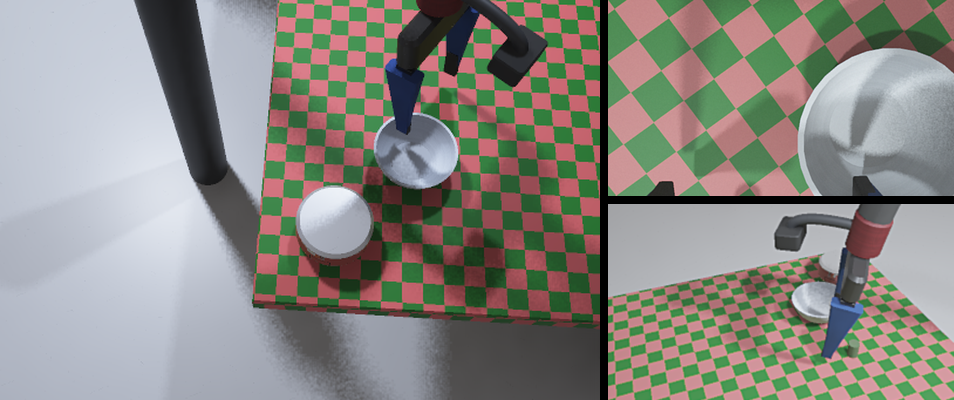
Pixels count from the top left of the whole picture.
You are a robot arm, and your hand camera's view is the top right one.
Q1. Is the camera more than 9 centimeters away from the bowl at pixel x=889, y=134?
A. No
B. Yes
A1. B

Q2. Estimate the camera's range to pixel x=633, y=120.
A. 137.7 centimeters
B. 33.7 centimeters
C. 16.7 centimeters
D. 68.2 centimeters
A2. C

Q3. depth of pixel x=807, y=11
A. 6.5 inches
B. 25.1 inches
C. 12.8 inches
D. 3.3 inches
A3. A

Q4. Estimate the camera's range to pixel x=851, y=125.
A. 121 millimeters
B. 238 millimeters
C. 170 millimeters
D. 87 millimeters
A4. C

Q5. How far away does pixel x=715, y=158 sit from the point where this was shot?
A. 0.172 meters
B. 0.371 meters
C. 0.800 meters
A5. A

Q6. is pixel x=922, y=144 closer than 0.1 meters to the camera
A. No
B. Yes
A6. A

